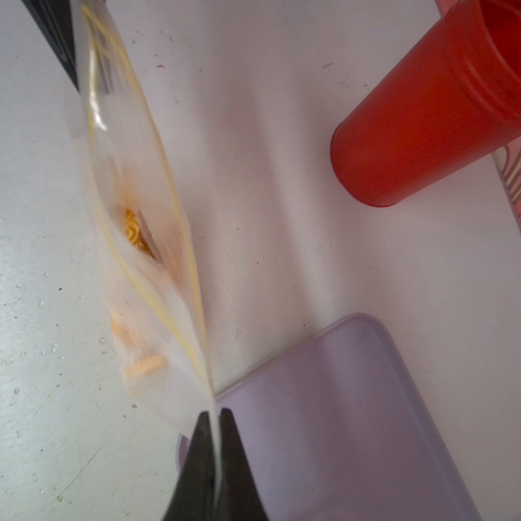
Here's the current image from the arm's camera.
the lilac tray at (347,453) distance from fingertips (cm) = 23.8
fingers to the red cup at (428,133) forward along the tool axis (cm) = 18.9
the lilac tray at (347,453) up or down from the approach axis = down
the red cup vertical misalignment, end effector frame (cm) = up 6.9
